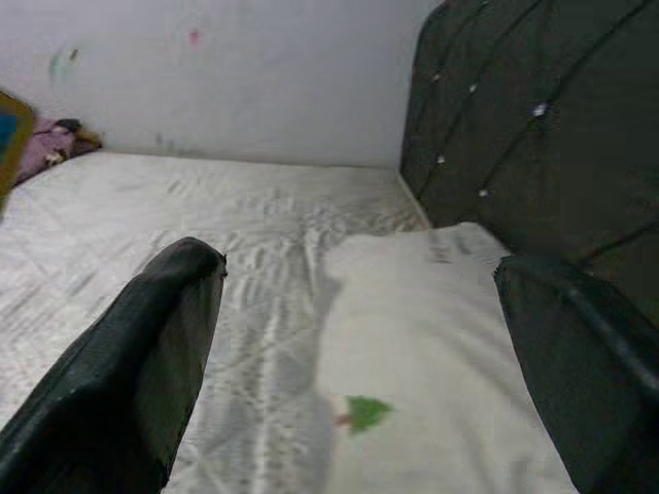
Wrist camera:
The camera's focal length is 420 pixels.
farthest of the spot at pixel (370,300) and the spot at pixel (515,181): the spot at pixel (515,181)
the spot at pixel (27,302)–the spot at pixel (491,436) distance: 735 mm
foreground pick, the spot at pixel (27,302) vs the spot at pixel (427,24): the spot at pixel (27,302)
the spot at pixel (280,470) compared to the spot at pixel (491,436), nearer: the spot at pixel (491,436)
